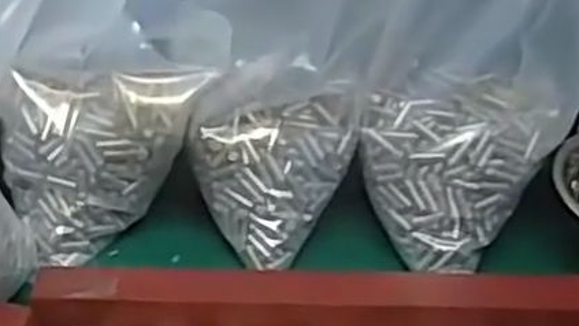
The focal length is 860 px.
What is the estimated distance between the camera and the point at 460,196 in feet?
1.738

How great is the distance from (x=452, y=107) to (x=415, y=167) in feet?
0.152

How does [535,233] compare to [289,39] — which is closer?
[289,39]

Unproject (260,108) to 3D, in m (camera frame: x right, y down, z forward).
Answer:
(-0.019, -0.034, 0.551)

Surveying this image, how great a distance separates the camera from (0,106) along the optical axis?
53.5 cm

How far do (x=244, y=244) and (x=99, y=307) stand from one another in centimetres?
10.5

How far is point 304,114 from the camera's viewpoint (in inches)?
21.82

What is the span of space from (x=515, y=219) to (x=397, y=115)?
0.116 meters

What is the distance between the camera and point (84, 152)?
1.689ft

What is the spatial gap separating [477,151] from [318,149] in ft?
0.306

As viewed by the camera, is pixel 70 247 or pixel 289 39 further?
pixel 70 247

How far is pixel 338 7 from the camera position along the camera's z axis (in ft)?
1.541

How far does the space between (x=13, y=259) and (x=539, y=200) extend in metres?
0.337

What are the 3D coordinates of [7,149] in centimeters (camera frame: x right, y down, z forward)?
(-18.2, -0.8, 53.9)

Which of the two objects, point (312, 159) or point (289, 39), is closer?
point (289, 39)

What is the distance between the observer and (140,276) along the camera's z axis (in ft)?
1.619

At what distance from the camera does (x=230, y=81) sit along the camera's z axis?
0.538m

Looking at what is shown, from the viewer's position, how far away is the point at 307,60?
19.30 inches

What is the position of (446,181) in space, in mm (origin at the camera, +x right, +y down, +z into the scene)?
(92, 11, 529)

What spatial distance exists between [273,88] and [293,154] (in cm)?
4.7

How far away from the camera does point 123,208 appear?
0.546m
